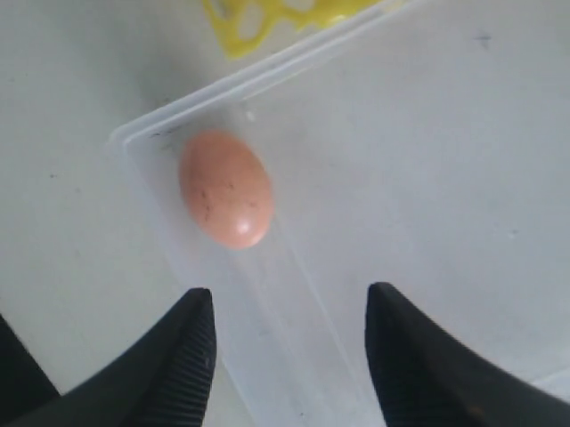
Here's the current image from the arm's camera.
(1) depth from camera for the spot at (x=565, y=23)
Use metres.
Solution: Approximately 0.224 m.
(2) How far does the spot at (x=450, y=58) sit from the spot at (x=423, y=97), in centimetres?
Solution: Approximately 2.3 cm.
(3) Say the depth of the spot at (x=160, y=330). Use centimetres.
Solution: Approximately 9.2 cm.
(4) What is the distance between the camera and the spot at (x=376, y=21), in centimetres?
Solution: Approximately 22.2 cm.
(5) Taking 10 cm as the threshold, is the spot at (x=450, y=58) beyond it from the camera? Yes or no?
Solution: Yes.
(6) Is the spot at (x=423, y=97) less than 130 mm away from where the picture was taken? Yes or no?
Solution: No.
